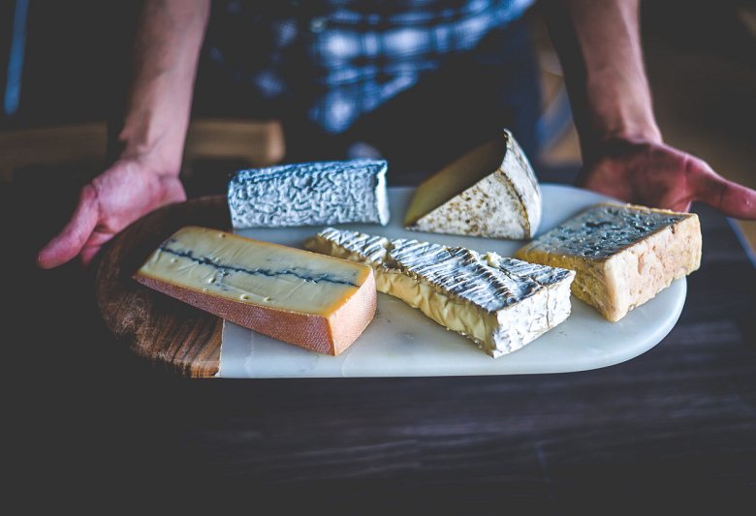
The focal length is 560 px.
depth from camera for the cheese board near <387, 329>
Options: 14.4in | 29.9in | 3.3in | 6.9in
Answer: 14.4in
depth from camera for the orange rind cheese block near <266, 287>
Options: 14.4in | 8.7in | 23.7in | 5.3in
Answer: 14.4in
depth from camera for the white bloomy rind cheese near <460, 288>
Options: 1.5in | 6.5in | 3.1in | 13.7in
Answer: 13.7in
